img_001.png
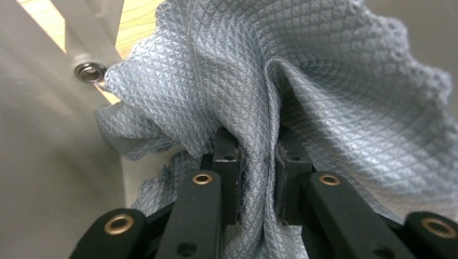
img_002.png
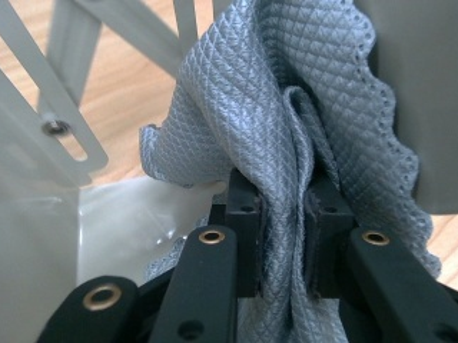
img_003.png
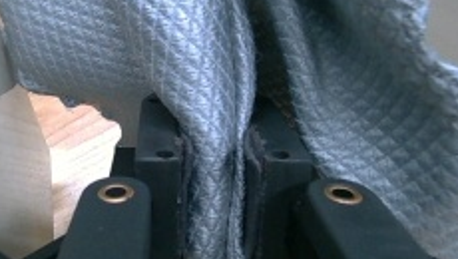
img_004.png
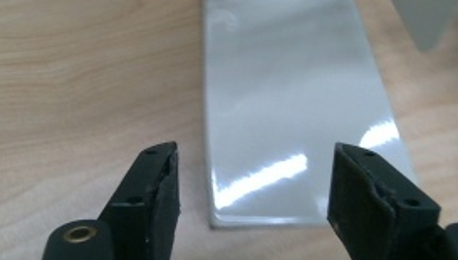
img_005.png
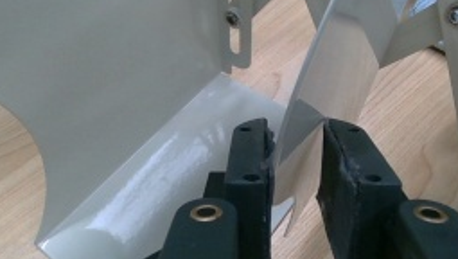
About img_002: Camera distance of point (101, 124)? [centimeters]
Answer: approximately 19.1cm
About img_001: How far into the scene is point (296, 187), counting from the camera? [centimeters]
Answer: approximately 7.8cm
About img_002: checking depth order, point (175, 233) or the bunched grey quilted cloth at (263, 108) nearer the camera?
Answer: the bunched grey quilted cloth at (263, 108)
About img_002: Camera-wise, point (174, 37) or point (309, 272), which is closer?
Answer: point (309, 272)
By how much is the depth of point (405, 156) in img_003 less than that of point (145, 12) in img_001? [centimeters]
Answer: 6.7cm
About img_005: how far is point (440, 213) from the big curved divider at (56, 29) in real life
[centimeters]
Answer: approximately 13.6cm
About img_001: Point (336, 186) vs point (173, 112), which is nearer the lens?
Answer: point (336, 186)
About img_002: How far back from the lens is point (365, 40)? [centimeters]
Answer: approximately 7.1cm
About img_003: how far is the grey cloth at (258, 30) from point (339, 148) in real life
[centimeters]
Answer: approximately 3.0cm
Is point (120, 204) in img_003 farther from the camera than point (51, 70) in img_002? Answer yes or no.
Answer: no
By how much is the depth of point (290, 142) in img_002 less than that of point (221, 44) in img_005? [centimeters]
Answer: 13.8cm
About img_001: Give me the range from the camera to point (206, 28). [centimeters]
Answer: approximately 8.3cm
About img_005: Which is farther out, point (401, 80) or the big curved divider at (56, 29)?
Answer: point (401, 80)
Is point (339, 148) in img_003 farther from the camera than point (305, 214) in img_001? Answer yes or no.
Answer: yes
